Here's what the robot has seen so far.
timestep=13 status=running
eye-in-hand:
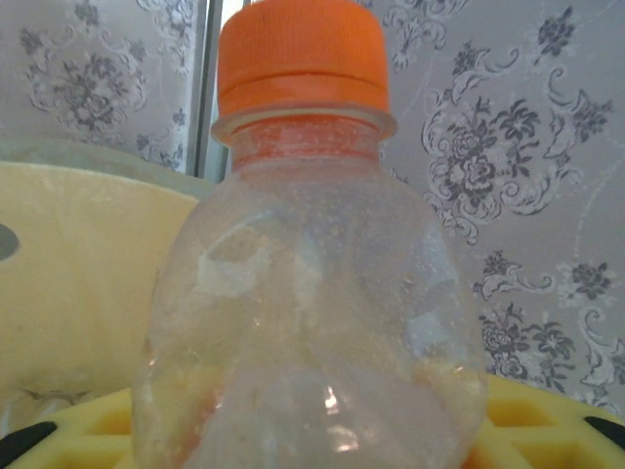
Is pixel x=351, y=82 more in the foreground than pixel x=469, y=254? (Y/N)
Y.
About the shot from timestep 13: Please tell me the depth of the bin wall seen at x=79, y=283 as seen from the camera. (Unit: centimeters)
19 cm.
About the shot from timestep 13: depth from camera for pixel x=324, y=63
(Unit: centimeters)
7 cm.
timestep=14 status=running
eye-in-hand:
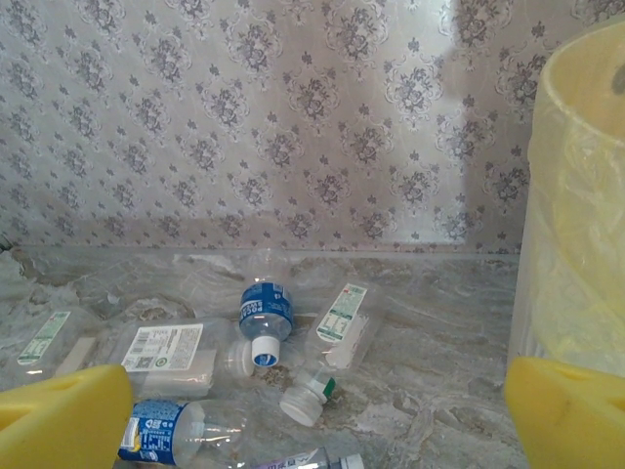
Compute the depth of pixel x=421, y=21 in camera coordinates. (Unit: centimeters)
38 cm.
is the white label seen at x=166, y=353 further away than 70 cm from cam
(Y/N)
N.
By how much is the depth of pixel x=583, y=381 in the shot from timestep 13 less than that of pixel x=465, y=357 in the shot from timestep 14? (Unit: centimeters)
27 cm.
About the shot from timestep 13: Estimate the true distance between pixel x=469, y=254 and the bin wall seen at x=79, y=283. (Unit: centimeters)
19 cm.
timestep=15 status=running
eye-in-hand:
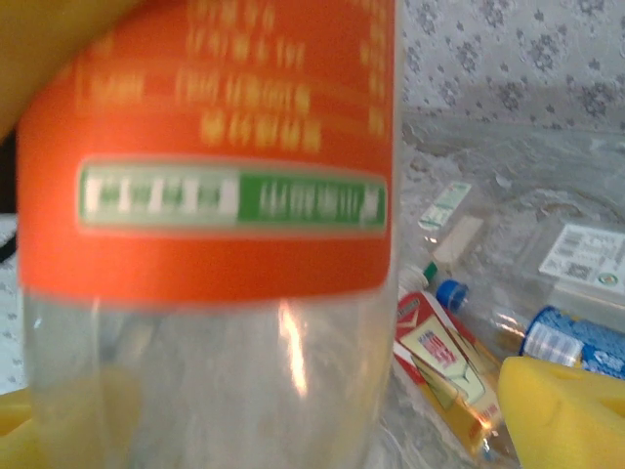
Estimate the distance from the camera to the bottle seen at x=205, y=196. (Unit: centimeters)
4 cm.
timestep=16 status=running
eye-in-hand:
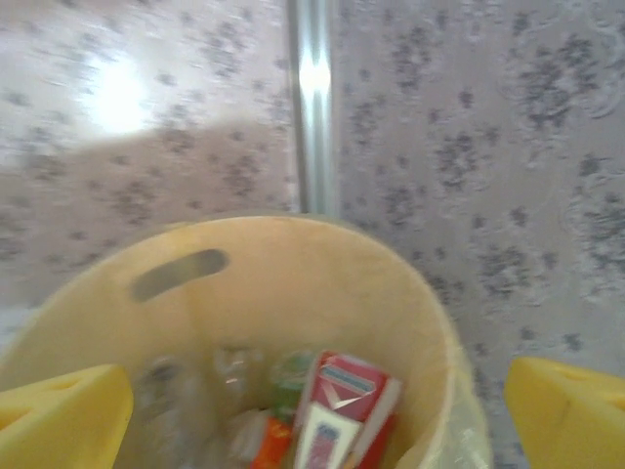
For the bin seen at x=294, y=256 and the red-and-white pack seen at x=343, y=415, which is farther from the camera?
The bin.
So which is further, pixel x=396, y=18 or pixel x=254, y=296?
Pixel x=254, y=296.
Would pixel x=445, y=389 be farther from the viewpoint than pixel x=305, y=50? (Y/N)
N.
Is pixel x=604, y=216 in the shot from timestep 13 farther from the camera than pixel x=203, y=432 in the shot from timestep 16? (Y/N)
N.
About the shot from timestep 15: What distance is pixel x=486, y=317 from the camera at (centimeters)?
38 cm.
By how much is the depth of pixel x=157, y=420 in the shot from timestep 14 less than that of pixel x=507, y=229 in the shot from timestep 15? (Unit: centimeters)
9 cm.
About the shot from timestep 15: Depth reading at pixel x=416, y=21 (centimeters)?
60 cm.
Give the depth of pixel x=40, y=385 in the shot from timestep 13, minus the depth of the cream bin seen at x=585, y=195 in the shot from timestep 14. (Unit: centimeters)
4 cm.
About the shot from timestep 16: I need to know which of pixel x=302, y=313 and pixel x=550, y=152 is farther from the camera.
Pixel x=302, y=313.
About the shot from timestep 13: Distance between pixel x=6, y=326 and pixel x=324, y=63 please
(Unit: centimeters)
21 cm.
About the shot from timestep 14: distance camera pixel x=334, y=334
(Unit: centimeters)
40 cm.
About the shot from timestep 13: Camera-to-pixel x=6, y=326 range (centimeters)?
19 cm.
